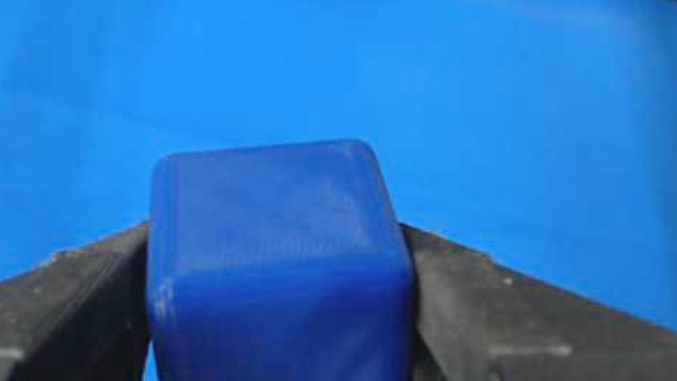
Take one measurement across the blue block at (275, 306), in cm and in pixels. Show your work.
Real span ≈ 3.3 cm
Edge pixels: (149, 318), (412, 295)
Span in the image = √((412 − 149)² + (318 − 295)²) = 264 px
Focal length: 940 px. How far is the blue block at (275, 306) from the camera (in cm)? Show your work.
Depth = focal length × real span / span in the image = 940 × 3.3 / 264 = 11.8 cm
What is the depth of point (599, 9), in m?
0.694
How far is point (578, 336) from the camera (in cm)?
9.4
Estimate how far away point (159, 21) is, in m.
0.605
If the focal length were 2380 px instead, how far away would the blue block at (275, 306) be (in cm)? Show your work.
Depth = focal length × real span / span in the image = 2380 × 3.3 / 264 = 29.8 cm
